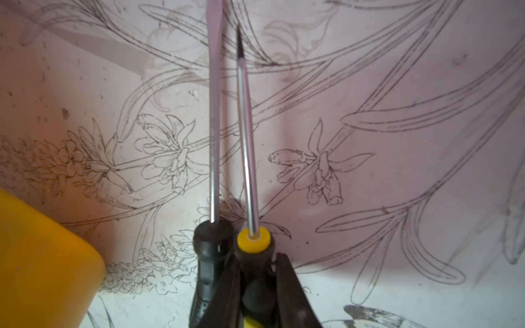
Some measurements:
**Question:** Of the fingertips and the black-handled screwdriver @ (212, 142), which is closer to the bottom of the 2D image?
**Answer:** The fingertips are nearer the bottom of the 2D image than the black-handled screwdriver @ (212, 142).

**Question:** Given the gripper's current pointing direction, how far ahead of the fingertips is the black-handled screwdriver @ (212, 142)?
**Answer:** Around 2.6 centimeters forward.

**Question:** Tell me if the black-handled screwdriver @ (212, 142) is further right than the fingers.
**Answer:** No.

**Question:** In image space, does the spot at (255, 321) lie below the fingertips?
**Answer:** Yes.

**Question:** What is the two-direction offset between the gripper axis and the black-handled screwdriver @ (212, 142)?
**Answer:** The gripper should go 2.4 centimeters left and 5.4 centimeters up.

